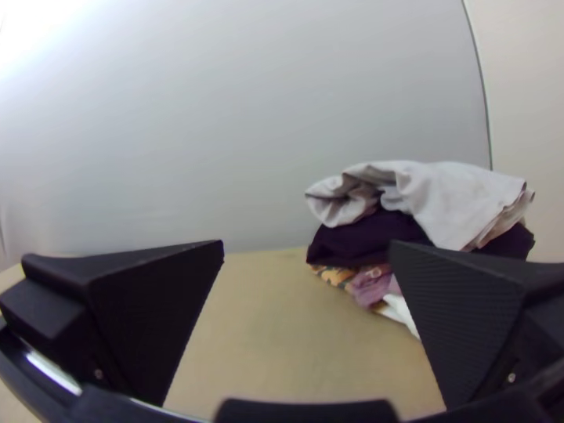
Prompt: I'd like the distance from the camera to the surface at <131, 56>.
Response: 53.4 cm.

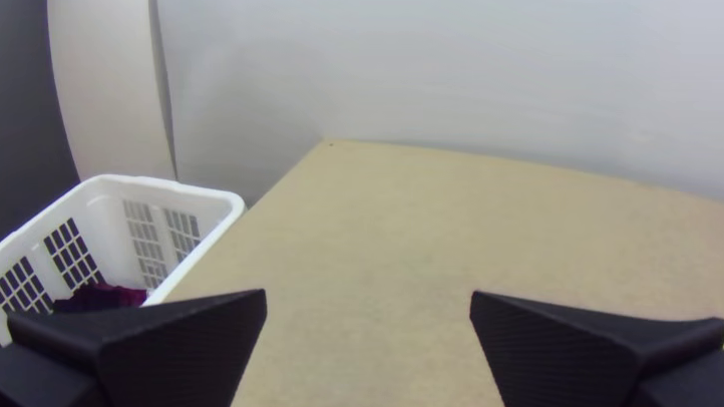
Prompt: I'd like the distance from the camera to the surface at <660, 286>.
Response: 26.1 cm.

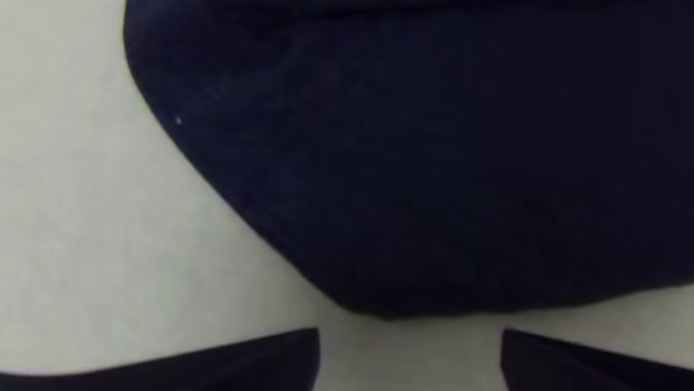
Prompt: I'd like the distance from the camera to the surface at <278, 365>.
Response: 8.2 cm.

